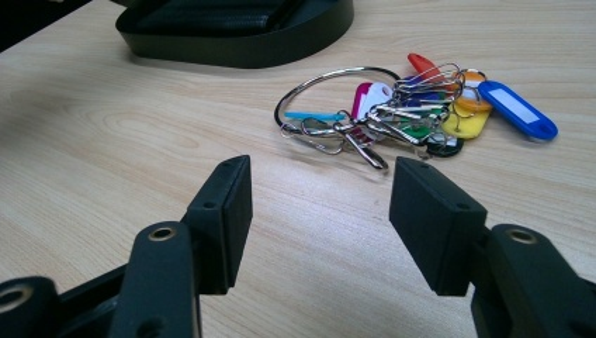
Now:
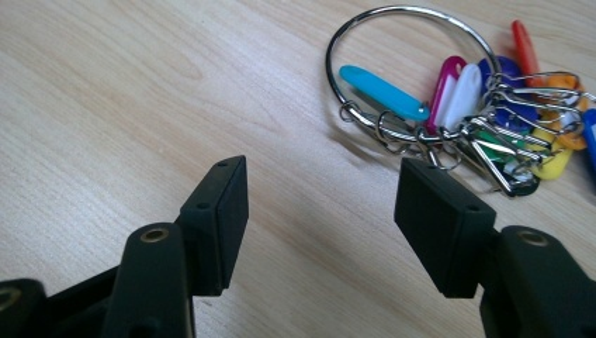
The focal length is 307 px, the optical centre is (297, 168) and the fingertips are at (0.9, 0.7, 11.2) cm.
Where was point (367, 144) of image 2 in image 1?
[314, 154]
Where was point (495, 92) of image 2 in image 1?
[396, 91]
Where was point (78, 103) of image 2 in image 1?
[122, 178]
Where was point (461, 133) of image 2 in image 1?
[368, 117]
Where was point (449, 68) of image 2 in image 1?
[361, 90]
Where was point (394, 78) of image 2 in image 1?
[330, 111]
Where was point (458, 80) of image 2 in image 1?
[368, 93]
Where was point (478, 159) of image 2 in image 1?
[394, 134]
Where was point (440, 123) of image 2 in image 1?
[356, 119]
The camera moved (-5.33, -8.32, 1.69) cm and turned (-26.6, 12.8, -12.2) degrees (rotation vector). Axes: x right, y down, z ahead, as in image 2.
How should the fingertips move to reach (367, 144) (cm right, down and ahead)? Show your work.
Match in image 1: (314, 154)
Lens distortion: small
Without the rotation = (314, 154) rotated by (26.6, -12.8, 12.2) degrees = (262, -8)
Parallax in y = -8 - 144 = -152 px
Pixels from centre = -8 - 168 = -176 px
Depth = (focal length · move down - pixels from centre · move ahead) / parallax = (307 · (-8.32) - (-176) · 1.69) / (-152) = (-2554.24 - (-297.44)) / (-152) = -2256.8 / (-152) = 14.8 cm
Right of the camera = (x - centre x) · depth / focal length = (367 - 297) · 14.8 / 307 = 3.4 cm
Down from the camera = (y - centre y) · depth / focal length = (144 - 168) · 14.8 / 307 = -1.2 cm
Offset = (right, down, depth) - fingertips = (3.4, -1.2, 14.8) - (0.9, 0.7, 11.2) = (2.5, -1.9, 3.6) cm
If I closed now, would that point be between the fingertips? no
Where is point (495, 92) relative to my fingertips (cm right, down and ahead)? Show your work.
Match in image 1: (396, 91)
Lens distortion: small
Without the rotation = (396, 91) rotated by (26.6, -12.8, 12.2) degrees = (372, -61)
Parallax in y = -61 - 92 = -153 px
Pixels from centre = -61 - 168 = -229 px
Depth = (focal length · move down - pixels from centre · move ahead) / parallax = (307 · (-8.32) - (-229) · 1.69) / (-153) = (-2554.24 - (-387.01)) / (-153) = -2167.23 / (-153) = 14.2 cm
Right of the camera ≈ 9.3 cm
Down from the camera ≈ -3.6 cm
Offset = (right, down, depth) - fingertips = (9.3, -3.6, 14.2) - (0.9, 0.7, 11.2) = (8.4, -4.3, 3.0) cm
If I closed now, would that point be between the fingertips? no
